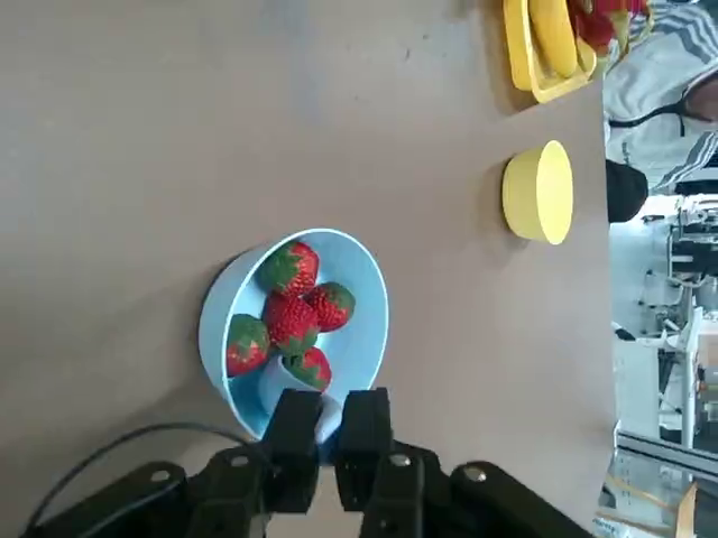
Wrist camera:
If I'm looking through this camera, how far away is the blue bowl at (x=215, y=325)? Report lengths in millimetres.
205
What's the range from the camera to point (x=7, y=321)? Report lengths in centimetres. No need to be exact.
18
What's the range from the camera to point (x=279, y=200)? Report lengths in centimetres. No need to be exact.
27
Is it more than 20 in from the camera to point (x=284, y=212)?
no
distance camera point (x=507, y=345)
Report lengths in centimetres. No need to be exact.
53
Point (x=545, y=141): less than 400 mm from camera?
no
